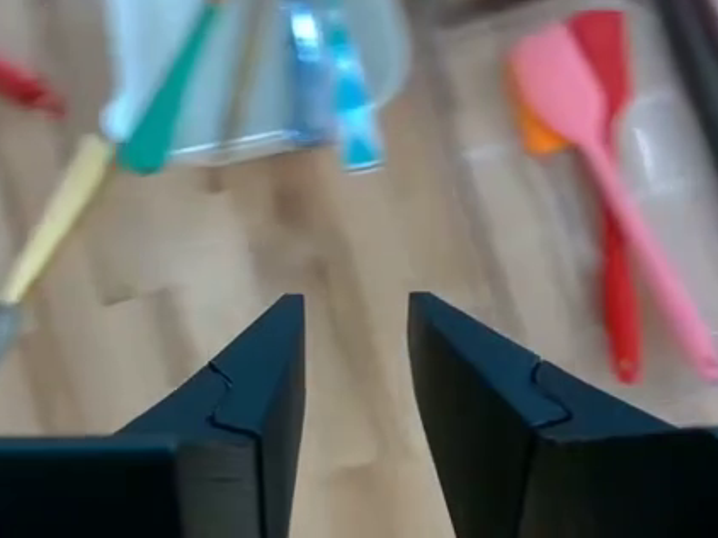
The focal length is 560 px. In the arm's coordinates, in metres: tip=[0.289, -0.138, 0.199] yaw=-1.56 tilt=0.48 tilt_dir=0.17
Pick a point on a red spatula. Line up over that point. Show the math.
Red spatula: pixel (598, 26)
Spot straight below the gripper: (361, 300)
Gap right in the picture ≈ 0.136 m
Gap up in the picture ≈ 0.157 m
Picture right, in the arm's axes = (cos(yaw), sin(yaw)) = (cos(-1.56), sin(-1.56)) = (0.011, -1.000)
Picture up, in the arm's axes = (-sin(yaw), cos(yaw)) = (1.000, 0.011)
Move = gap right × picture right + gap up × picture up = 0.136 × (0.011, -1.000) + 0.157 × (1.000, 0.011) = (0.158, -0.134) m
Target = tip + move = (0.289, -0.138) + (0.158, -0.134) = (0.447, -0.272) m
Length of the move = √(0.158² + (-0.134)²) = 0.207 m
Lined up before the move (within 0.02 m)? 0.207 ≥ 0.02, so no
